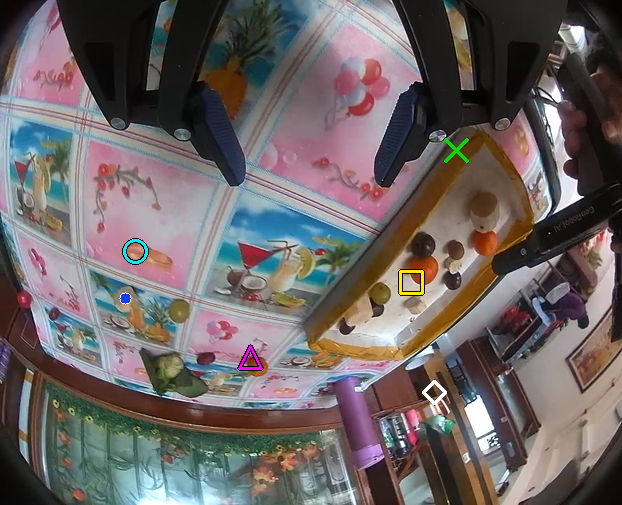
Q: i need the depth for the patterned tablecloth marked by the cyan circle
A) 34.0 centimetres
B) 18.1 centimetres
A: B
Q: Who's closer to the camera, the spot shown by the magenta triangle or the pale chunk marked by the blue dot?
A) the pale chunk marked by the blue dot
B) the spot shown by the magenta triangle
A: A
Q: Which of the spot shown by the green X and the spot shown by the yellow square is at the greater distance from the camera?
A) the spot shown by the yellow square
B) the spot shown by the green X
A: A
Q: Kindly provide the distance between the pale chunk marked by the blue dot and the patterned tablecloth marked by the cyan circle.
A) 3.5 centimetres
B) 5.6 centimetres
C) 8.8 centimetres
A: B
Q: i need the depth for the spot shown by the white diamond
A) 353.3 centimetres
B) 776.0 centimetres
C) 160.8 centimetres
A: C
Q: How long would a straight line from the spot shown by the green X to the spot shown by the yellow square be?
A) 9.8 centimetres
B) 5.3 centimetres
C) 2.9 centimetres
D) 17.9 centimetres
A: D
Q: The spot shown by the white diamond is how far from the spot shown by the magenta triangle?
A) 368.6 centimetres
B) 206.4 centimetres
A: B
